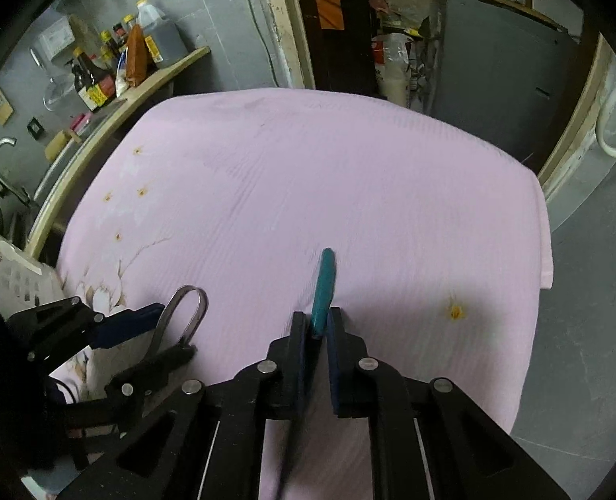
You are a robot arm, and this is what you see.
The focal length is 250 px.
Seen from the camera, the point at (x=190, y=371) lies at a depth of 12 centimeters.
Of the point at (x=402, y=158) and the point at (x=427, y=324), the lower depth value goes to the point at (x=427, y=324).
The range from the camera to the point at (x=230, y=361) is 12 centimeters.
